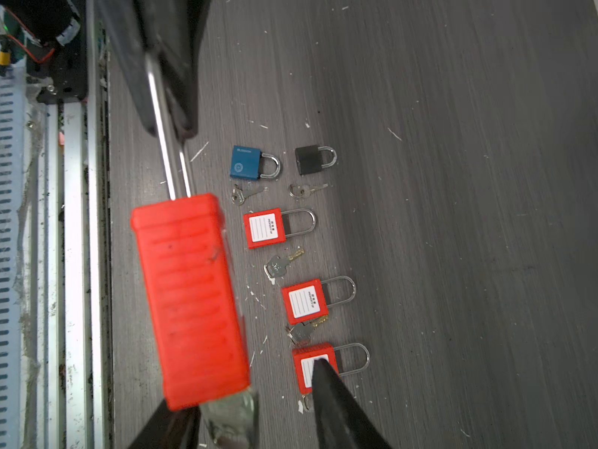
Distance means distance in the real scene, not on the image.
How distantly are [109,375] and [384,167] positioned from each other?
0.41 m

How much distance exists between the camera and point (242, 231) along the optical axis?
30.5cm

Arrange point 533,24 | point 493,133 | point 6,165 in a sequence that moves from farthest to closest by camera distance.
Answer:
point 533,24 > point 493,133 > point 6,165

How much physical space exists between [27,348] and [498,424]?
21.43 inches

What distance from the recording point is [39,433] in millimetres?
231

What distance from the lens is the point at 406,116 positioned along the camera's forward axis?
0.37 m

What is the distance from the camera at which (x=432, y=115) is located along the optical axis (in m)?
0.37

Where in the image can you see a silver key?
[232,419]

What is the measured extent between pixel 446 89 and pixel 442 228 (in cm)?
18.2

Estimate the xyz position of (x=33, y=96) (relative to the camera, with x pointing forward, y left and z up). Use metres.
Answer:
(0.273, 0.338, 0.153)

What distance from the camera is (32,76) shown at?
27.3 cm

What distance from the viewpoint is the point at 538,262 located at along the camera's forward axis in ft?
1.20

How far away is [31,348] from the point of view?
0.24m

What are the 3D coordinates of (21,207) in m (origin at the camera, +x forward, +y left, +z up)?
(0.254, 0.332, 0.019)

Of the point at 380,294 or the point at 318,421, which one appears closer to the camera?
the point at 318,421

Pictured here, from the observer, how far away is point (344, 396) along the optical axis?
7.7cm

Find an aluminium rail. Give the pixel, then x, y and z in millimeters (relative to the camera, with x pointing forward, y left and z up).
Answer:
(73, 233), at (267, 273, -10)

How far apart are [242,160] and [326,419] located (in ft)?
0.88

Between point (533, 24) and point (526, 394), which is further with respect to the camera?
point (533, 24)
